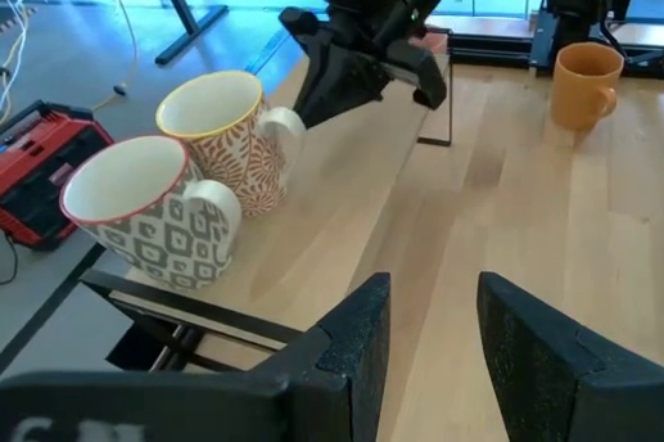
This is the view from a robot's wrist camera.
**Can you estimate how long the amber orange mug located at column 588, row 62 is (millimetres)? Leave out the unit.**
127

**how wide would u say the amber orange mug located at column 588, row 62 is
(Unit: millimetres) Leave out the unit.**
88

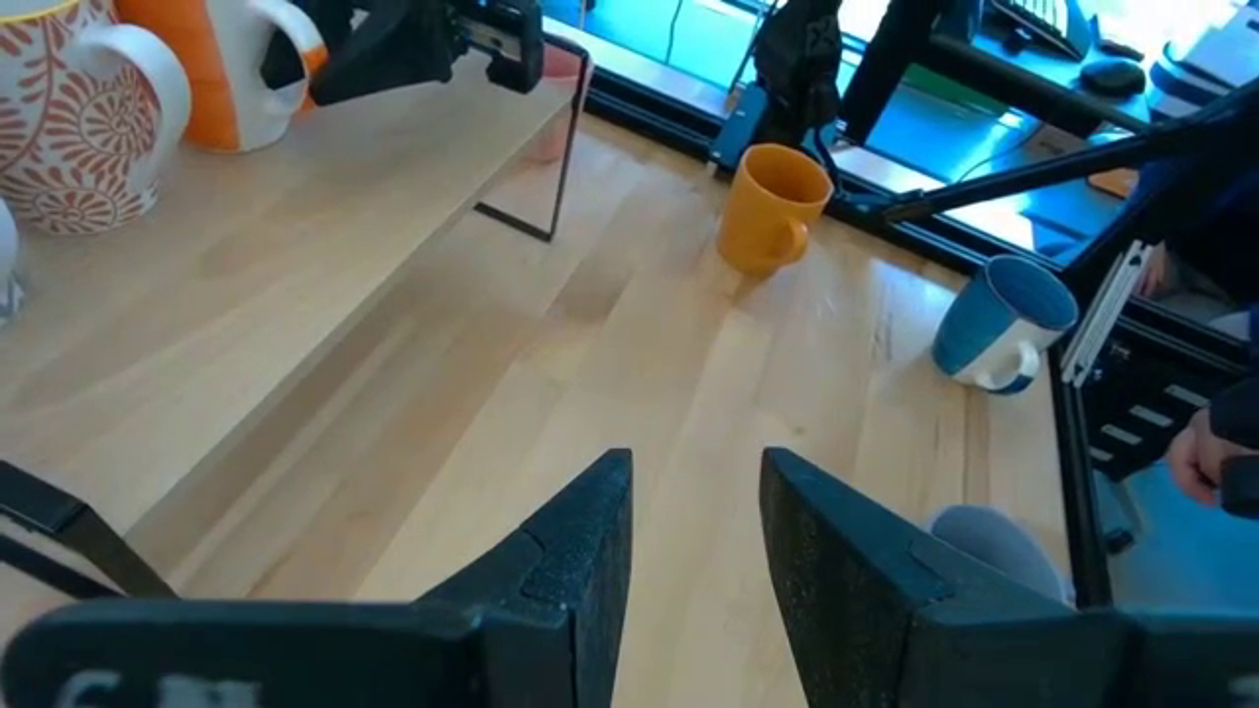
**Can you estimate how long the bright orange mug located at column 762, row 207 is (millimetres)? Leave out the unit.**
124

**how wide would u say the bright orange mug located at column 762, row 207 is
(Unit: millimetres) Leave out the unit.**
83

